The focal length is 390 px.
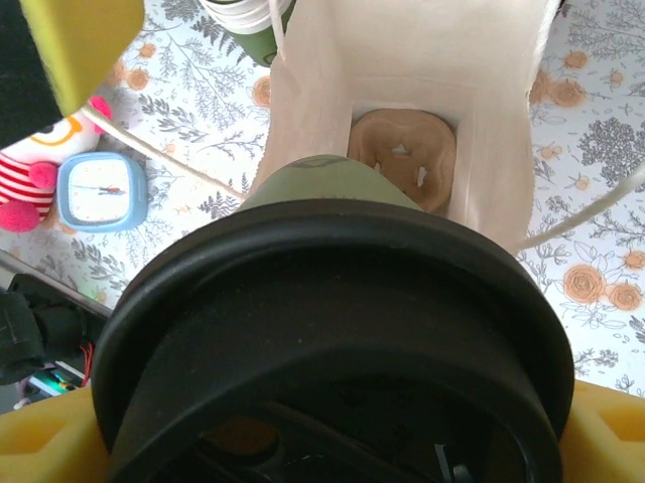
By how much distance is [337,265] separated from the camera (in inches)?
2.37

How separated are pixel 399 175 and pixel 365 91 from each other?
0.107 m

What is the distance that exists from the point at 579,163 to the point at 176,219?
45.8cm

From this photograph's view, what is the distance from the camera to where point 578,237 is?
1.335 ft

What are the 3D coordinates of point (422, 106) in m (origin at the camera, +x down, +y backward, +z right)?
(-0.133, -0.387, 0.096)

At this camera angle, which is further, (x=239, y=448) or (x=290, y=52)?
(x=290, y=52)

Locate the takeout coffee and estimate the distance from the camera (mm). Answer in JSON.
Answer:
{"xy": [333, 303], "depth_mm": 54}

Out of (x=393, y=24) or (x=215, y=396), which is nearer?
(x=215, y=396)

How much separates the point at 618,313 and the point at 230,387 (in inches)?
18.43

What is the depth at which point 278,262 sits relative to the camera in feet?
0.203

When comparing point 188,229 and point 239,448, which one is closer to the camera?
point 239,448

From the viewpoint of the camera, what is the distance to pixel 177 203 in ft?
1.568

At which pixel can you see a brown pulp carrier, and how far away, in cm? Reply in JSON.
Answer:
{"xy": [402, 151], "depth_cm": 43.9}

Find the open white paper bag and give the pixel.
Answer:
(311, 70)

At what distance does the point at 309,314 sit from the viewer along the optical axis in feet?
0.175

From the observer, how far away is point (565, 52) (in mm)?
423

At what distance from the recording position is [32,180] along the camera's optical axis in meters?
0.449

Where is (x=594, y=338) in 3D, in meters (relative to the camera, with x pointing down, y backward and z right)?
(0.100, -0.397, 0.274)

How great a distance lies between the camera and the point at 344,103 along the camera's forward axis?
345 millimetres

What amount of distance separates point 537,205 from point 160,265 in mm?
437
